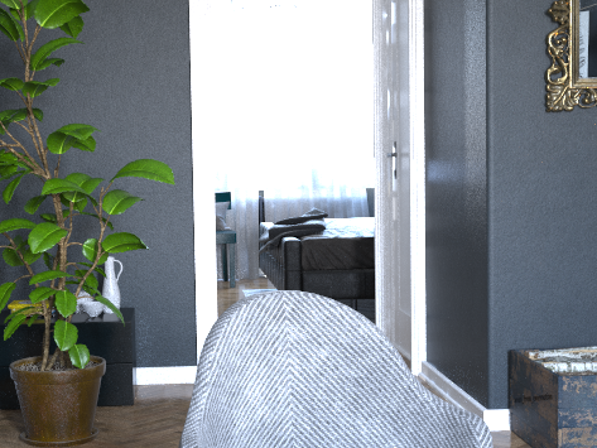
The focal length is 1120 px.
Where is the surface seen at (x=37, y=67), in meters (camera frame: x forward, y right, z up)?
(4.24, -1.00, 0.60)

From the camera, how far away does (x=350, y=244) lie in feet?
24.4

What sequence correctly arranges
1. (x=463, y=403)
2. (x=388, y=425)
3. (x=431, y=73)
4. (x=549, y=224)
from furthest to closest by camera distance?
(x=431, y=73)
(x=463, y=403)
(x=549, y=224)
(x=388, y=425)

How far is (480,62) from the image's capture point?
4535 mm

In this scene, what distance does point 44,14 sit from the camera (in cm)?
422

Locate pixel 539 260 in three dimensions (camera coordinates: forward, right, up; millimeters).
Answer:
(4503, 953, -146)

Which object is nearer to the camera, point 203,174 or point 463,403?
point 463,403

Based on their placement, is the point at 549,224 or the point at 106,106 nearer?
the point at 549,224

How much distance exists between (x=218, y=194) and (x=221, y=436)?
771cm

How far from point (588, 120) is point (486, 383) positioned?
1116 mm

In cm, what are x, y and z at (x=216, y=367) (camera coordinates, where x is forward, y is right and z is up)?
(227, -17, -29)

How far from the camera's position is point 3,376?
4.89 meters

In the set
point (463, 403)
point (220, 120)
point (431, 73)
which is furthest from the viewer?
point (220, 120)

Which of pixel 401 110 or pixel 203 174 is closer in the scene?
pixel 203 174

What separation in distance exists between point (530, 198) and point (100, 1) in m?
2.28

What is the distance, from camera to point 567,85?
4.44 m

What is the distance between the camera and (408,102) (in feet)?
19.8

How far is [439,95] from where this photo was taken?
5.21m

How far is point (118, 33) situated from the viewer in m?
5.38

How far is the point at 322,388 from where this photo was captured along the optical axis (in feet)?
7.97

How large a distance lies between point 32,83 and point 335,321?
222 centimetres

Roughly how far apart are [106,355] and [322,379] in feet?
8.77

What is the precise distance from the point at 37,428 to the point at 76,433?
6.0 inches
